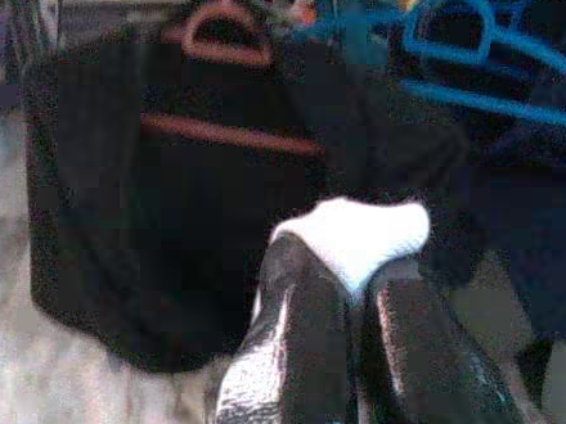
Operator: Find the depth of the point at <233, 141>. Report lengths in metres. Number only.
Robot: 0.426
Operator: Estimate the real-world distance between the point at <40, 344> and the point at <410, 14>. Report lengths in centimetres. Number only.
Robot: 86.6
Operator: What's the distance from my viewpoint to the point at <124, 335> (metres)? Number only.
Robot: 0.570
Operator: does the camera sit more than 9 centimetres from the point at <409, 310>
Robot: Nope.
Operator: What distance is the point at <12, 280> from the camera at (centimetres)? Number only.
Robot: 110.4
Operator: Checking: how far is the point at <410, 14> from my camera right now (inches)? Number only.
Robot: 20.1
